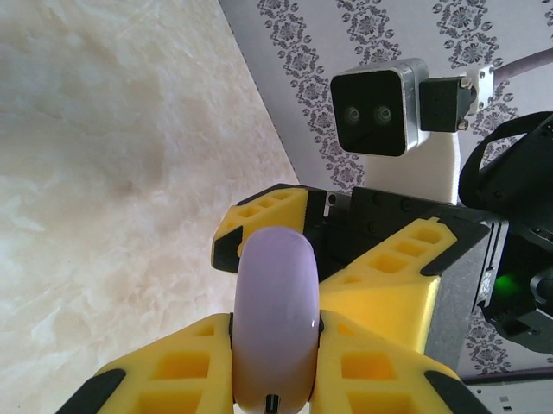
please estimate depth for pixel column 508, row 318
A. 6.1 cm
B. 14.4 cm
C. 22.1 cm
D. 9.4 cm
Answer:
C. 22.1 cm
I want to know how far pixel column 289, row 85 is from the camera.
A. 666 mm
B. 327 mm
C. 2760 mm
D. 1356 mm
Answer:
A. 666 mm
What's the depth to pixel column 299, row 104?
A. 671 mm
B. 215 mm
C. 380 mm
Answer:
A. 671 mm
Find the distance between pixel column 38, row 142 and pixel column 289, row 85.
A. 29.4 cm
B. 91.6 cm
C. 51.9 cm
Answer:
C. 51.9 cm
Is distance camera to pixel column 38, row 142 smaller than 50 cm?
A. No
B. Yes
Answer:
B. Yes
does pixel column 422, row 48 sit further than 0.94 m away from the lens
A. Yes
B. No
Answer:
B. No
